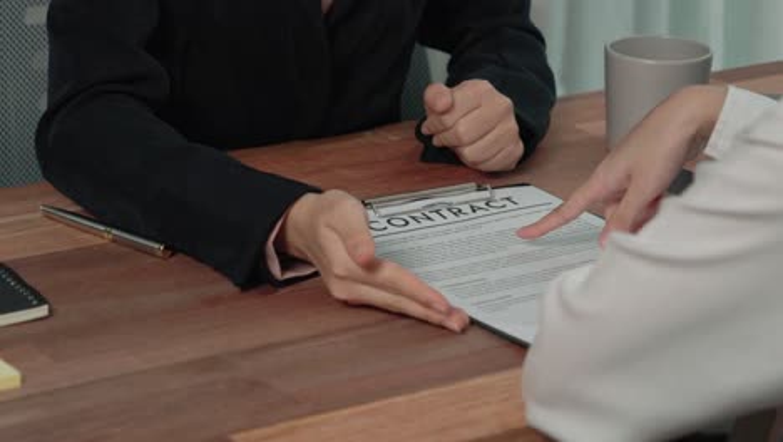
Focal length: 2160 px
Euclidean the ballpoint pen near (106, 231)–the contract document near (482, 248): 0.36m
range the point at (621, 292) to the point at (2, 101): 1.03m
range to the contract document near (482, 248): 1.98m
